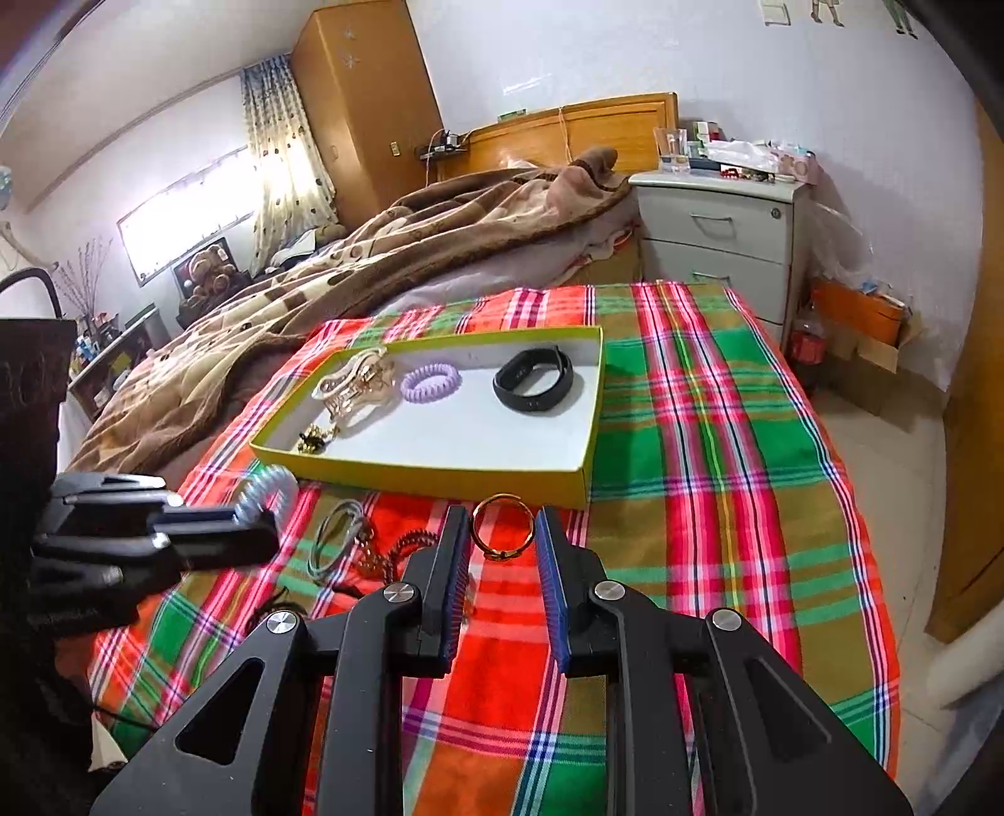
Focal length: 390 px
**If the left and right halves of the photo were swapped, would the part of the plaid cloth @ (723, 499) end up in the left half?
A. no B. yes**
B.

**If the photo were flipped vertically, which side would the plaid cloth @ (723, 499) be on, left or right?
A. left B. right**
B.

